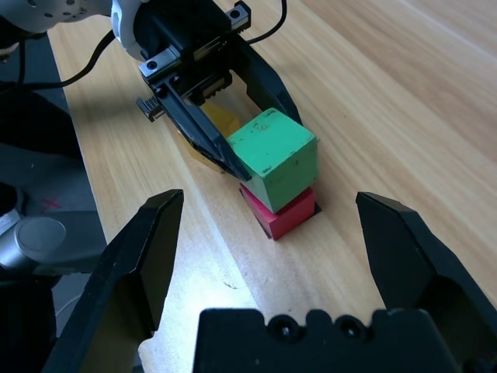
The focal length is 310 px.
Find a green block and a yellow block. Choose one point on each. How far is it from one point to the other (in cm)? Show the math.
Green block: at (276, 149), depth ≈ 17.9 cm
Yellow block: at (223, 120), depth ≈ 25.4 cm
Difference across the image ≈ 5.0 cm
Depth difference = 25.4 - 17.9 = 7.5 cm
Straight-line distance = √(difference across the image² + depth difference²) = √(5.0² + 7.5²) = 9.0 cm
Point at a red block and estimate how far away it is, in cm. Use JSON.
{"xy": [278, 223], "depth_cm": 22.1}
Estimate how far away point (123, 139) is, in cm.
32.4
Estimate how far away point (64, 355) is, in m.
0.059
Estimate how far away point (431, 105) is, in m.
0.276
